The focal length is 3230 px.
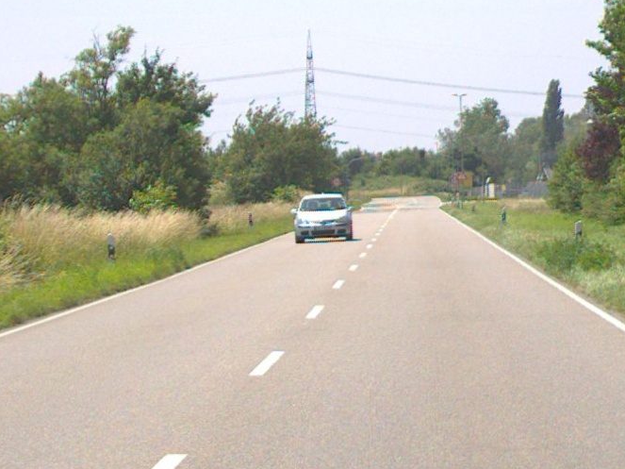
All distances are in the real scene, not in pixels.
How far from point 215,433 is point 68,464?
7.02 ft

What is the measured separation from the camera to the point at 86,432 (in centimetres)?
2044

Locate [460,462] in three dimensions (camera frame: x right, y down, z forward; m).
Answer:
(0.81, 1.24, 17.64)

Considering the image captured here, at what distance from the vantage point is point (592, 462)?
57.8ft

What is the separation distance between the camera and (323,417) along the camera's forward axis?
68.8ft

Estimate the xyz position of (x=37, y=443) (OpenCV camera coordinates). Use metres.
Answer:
(-1.65, 1.24, 19.54)

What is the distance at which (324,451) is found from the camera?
18.4m

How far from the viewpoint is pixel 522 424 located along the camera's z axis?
801 inches

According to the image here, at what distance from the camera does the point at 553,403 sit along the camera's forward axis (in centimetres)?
2222

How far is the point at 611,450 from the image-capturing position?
1837 centimetres

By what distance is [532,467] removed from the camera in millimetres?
17317

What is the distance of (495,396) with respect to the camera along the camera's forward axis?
22941mm

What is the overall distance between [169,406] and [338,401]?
1265mm

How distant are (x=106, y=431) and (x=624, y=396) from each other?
428 cm

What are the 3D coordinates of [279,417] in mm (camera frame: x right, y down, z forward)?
(-211, 1176, 20974)
